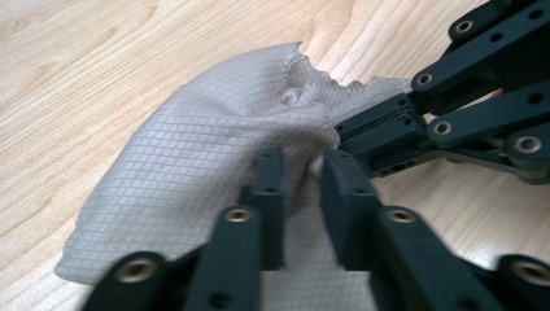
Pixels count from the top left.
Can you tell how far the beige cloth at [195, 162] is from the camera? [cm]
Approx. 8.7 centimeters
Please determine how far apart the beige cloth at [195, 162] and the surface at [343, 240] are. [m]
Approx. 0.049 meters
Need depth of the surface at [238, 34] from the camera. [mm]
Approx. 188 millimeters
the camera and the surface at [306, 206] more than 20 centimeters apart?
No
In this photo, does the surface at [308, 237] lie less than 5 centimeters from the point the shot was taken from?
No
